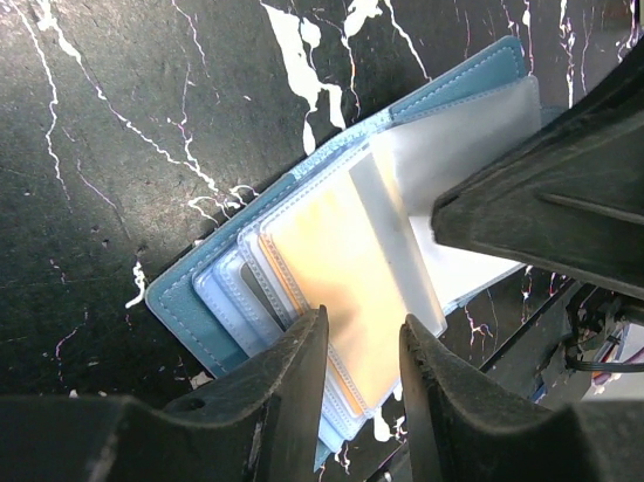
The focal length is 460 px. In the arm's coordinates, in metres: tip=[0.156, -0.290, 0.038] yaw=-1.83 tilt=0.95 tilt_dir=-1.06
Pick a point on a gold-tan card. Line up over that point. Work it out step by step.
Gold-tan card: at (340, 252)
Where the gripper would land: (338, 315)
Error right in the picture ≈ 0.001 m
Error up in the picture ≈ 0.022 m
Picture right, in the arm's axes = (cos(yaw), sin(yaw)) = (cos(-1.83), sin(-1.83)) = (-0.256, -0.967)
Picture up, in the arm's axes = (-sin(yaw), cos(yaw)) = (0.967, -0.256)
Move = error right · picture right + error up · picture up = 0.001 · (-0.256, -0.967) + 0.022 · (0.967, -0.256) = (0.021, -0.007) m
Target = tip + move = (0.156, -0.290) + (0.021, -0.007) = (0.177, -0.297) m
Distance to move = √(0.021² + (-0.007)²) = 0.022 m
Lined up already (within 0.02 m)? 0.022 ≥ 0.02, so no
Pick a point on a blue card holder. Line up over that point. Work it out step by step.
Blue card holder: at (193, 304)
Where the gripper would land: (338, 315)
Error right in the picture ≈ -0.046 m
Error up in the picture ≈ 0.013 m
Picture right, in the arm's axes = (cos(yaw), sin(yaw)) = (cos(-1.83), sin(-1.83)) = (-0.256, -0.967)
Picture up, in the arm's axes = (-sin(yaw), cos(yaw)) = (0.967, -0.256)
Move = error right · picture right + error up · picture up = -0.046 · (-0.256, -0.967) + 0.013 · (0.967, -0.256) = (0.024, 0.041) m
Target = tip + move = (0.156, -0.290) + (0.024, 0.041) = (0.180, -0.249) m
Distance to move = √(0.024² + 0.041²) = 0.048 m
Lined up already (within 0.02 m)? 0.048 ≥ 0.02, so no
